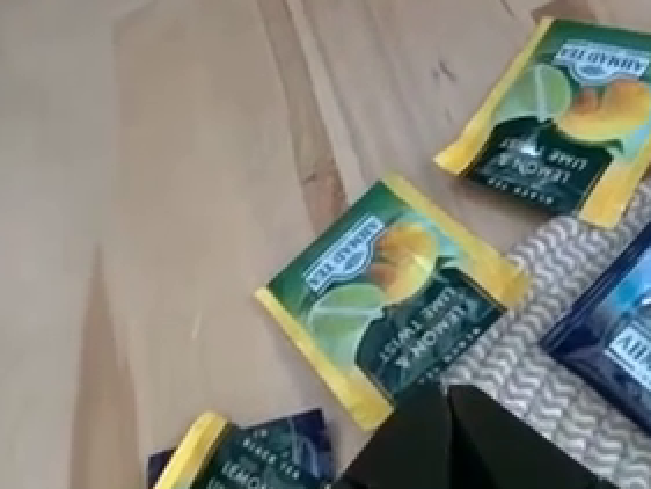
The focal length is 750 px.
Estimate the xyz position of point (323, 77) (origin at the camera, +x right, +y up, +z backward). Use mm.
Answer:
(0, 67, -309)

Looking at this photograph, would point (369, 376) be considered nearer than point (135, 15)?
Yes

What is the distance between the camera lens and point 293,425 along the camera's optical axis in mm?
232

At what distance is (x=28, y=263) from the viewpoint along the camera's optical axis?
0.325 m

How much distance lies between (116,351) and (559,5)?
0.209 meters

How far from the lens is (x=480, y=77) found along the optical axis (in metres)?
0.278

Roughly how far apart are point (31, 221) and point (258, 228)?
115 mm

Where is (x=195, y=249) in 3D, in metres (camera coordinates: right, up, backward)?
(-0.049, -0.002, -0.291)

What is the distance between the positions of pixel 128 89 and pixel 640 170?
231 mm

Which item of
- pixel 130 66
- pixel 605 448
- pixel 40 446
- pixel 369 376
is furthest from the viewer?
pixel 130 66

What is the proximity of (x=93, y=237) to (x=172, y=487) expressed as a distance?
12.0 cm

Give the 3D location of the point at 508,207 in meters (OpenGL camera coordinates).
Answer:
(0.061, 0.012, -0.245)

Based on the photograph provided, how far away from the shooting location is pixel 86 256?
0.313 metres

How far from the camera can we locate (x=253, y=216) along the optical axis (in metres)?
0.288

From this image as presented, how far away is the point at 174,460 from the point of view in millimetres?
244

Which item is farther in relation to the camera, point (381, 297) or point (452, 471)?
point (381, 297)

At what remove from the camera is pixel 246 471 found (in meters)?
0.228

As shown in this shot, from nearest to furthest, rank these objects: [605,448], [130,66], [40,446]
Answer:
1. [605,448]
2. [40,446]
3. [130,66]

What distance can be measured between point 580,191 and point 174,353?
15.0 cm

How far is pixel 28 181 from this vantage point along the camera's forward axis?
0.350m

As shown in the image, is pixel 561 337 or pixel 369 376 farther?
pixel 369 376

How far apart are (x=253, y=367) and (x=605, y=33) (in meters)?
0.168

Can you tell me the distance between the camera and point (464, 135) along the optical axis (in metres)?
0.263
